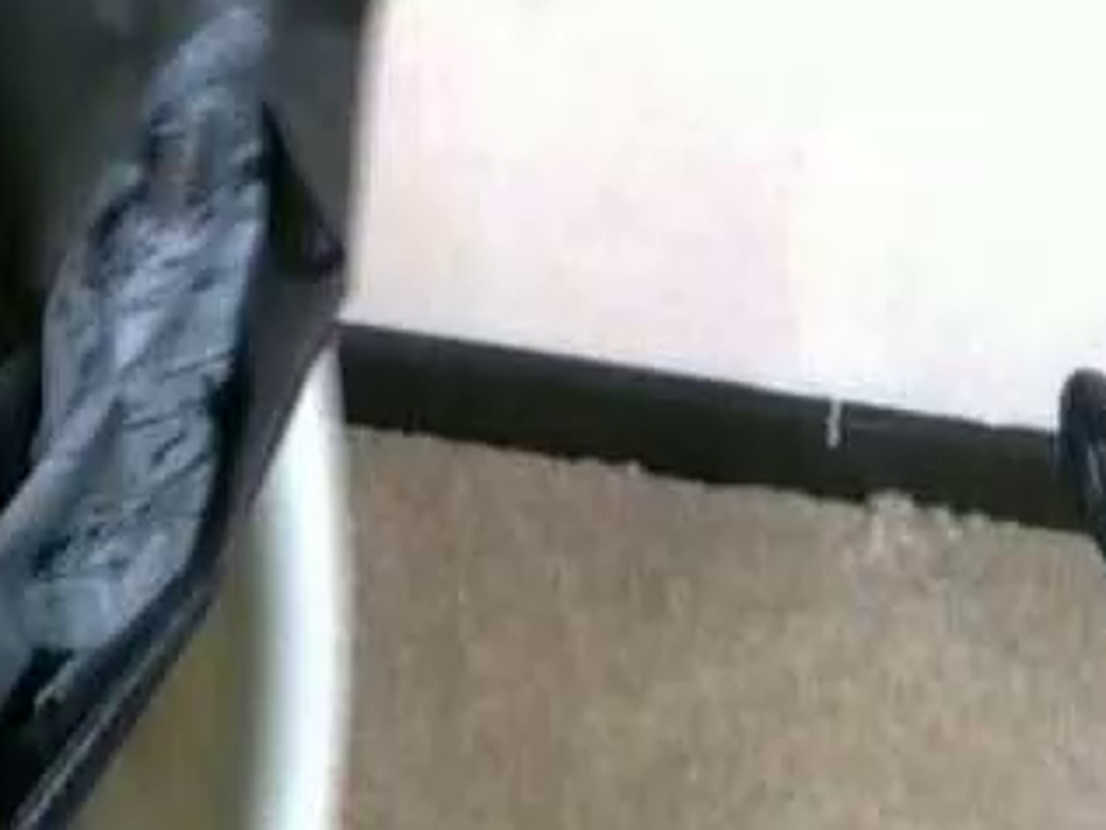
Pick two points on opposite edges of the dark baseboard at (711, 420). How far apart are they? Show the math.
Physical size ≈ 4.8 cm
Edge pixels: (702, 482), (717, 381)
Size in pixels = √((717 − 702)² + (482 − 381)²) = 102 px
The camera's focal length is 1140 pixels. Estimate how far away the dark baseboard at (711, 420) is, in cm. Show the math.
Depth = focal length × physical size / size in pixels = 1140 × 4.8 / 102 = 53.6 cm
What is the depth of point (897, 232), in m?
0.447
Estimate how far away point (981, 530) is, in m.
0.568
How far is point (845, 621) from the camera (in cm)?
54.4
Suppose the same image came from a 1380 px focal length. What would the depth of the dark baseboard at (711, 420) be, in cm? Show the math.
Depth = focal length × physical size / size in pixels = 1380 × 4.8 / 102 = 64.9 cm
